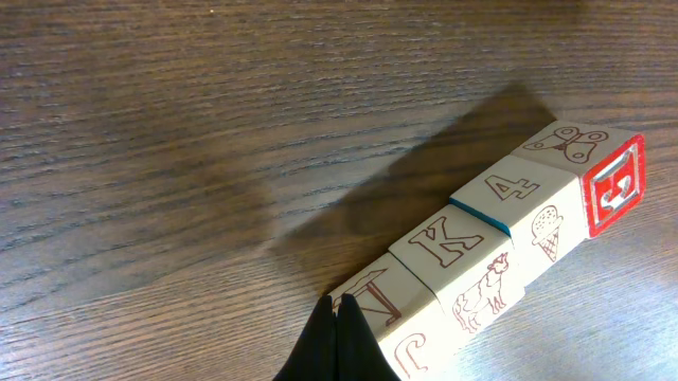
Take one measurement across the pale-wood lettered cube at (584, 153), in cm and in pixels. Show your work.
Real span ≈ 4.1 cm
Endpoints: (556, 122), (633, 206)
Apparent span = √((633 − 556)² + (206 − 122)²) = 114 px
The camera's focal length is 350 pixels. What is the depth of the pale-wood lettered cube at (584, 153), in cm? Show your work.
Distance from the camera = focal length × real span / apparent span = 350 × 4.1 / 114 = 12.6 cm
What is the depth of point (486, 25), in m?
0.115
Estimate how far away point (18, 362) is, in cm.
9.3
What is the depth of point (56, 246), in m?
0.087
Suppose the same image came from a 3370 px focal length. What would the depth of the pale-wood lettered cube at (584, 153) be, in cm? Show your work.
Distance from the camera = focal length × real span / apparent span = 3370 × 4.1 / 114 = 121.2 cm
